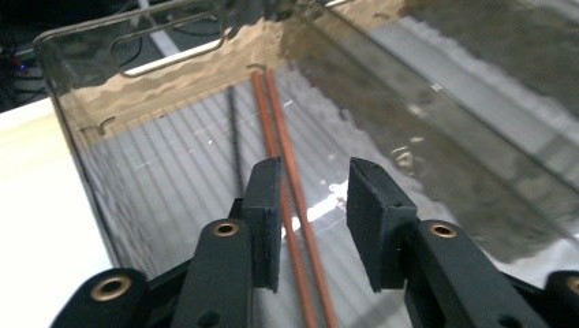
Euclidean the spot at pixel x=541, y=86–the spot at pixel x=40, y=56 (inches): 15.1
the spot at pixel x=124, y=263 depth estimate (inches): 4.3
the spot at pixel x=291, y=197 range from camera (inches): 8.1
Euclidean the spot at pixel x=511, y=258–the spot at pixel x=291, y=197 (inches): 5.7
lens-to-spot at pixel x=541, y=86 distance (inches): 10.5
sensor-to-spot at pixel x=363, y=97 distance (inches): 7.4
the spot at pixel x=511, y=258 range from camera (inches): 7.3
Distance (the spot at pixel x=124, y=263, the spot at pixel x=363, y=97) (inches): 6.1
